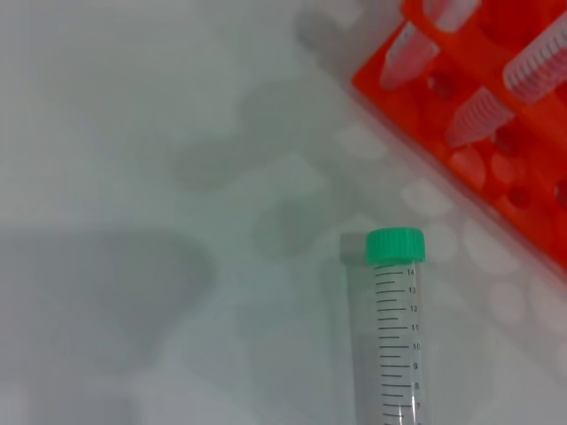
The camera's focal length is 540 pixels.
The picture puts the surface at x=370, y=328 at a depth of 20 centimetres.
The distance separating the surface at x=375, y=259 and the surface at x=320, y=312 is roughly 3 centimetres.
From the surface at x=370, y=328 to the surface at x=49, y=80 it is 15 centimetres.
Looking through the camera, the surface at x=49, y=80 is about 19 centimetres away.
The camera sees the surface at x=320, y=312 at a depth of 20 centimetres.
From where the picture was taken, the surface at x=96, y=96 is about 20 centimetres away.
